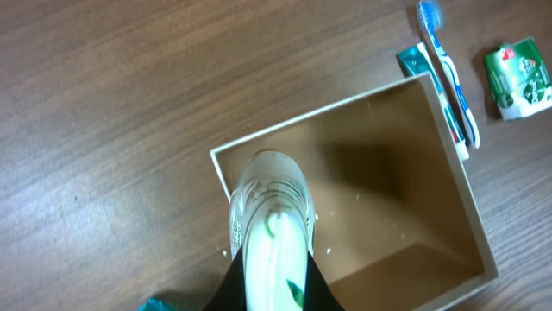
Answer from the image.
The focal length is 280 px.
distance from camera to point column 409, row 34, in centimeters? No need to be exact. Answer in a sentence.
Answer:
The depth of point column 409, row 34 is 33 cm.
closer to camera: point column 481, row 41 or point column 80, row 218? Answer in a sentence.
Answer:
Between point column 481, row 41 and point column 80, row 218, the one closer to the camera is point column 80, row 218.
Tell me the distance from the viewpoint to point column 190, row 250. Use centimeters. No need to be exact. Answer in a sentence.
Answer:
Measured from the camera, point column 190, row 250 is 30 cm away.
how far apart point column 481, row 41 and point column 187, row 286
Use centimeters. No need to be exact. Answer in a sentence.
Answer:
Point column 481, row 41 and point column 187, row 286 sit about 45 cm from each other.
What is the distance between the camera and point column 187, row 286, in centimeters? No need to be exact. Answer in a sentence.
Answer:
In this image, the depth of point column 187, row 286 is roughly 29 cm.
Depth to point column 534, row 206, please. Use centimeters. No need to be exact. Answer in a sentence.
Answer:
The camera is separated from point column 534, row 206 by 36 cm.
What is the distance between point column 409, row 34 and point column 190, row 250, measured point to point, in centimeters? No need to be exact. Answer in a sentence.
Answer:
From point column 409, row 34 to point column 190, row 250 it is 35 cm.
